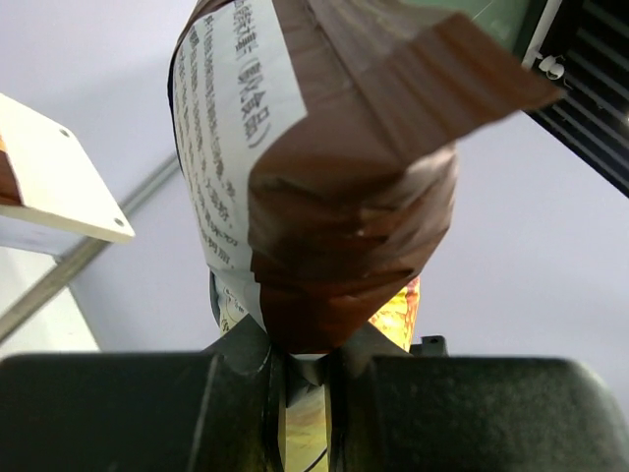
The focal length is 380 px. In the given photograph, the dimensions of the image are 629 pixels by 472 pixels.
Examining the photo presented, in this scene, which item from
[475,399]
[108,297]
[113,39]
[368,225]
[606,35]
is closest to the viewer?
[475,399]

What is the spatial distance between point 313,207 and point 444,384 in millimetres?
32

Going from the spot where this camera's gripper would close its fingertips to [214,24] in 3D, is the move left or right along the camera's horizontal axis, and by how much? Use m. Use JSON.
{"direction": "left", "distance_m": 0.018}

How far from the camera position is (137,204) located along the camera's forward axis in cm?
90.0

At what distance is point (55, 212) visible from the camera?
1.149 feet

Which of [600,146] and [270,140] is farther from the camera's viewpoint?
[600,146]

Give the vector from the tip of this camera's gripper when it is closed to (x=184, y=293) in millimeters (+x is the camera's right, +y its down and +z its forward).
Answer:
(-284, 98, 682)

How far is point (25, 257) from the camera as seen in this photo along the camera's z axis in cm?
78.9

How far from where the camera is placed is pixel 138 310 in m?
0.85

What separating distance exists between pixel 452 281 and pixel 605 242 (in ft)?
0.84

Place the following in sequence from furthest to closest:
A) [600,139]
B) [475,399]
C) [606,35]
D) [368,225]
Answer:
[600,139] → [606,35] → [368,225] → [475,399]

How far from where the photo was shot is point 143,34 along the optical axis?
632 mm

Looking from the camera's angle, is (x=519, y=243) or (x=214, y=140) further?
(x=519, y=243)

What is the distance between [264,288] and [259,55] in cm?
4.2

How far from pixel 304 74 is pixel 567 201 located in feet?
2.43

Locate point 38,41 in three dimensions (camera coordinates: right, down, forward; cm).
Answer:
(-39.8, -28.4, 54.5)

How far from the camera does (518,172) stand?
27.08 inches

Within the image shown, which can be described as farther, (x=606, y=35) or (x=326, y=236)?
(x=606, y=35)

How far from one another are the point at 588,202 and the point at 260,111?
756 mm

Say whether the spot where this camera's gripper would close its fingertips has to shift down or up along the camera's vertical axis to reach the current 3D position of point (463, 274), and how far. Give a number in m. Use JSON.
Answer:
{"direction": "down", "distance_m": 0.043}

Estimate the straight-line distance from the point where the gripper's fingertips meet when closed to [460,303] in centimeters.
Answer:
59.0

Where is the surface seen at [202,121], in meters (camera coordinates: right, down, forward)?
(-0.021, -0.022, 0.072)

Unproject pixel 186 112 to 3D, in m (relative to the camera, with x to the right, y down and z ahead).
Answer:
(-0.026, -0.025, 0.076)

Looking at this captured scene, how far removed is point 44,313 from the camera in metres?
0.73

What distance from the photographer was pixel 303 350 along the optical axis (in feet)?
0.27

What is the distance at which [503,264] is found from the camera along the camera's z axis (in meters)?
0.67

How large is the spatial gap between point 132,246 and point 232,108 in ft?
3.03
